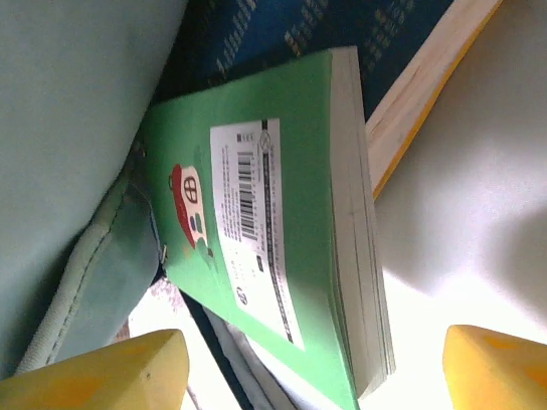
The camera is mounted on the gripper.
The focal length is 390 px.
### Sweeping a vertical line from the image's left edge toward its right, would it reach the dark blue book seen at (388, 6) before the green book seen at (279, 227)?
No

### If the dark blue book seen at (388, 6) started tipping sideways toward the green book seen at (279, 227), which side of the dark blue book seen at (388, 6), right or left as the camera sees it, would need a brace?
Left

